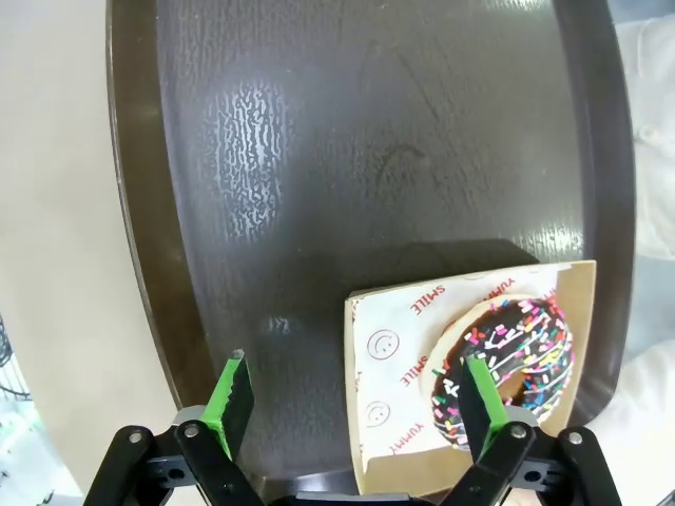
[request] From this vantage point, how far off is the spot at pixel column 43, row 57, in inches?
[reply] The depth is 11.6 inches.
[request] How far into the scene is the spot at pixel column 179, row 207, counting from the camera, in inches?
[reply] It's about 13.5 inches away.
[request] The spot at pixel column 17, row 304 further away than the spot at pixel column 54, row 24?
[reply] Yes.
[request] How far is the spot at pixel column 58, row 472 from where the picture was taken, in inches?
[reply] Somewhere near 20.2 inches.
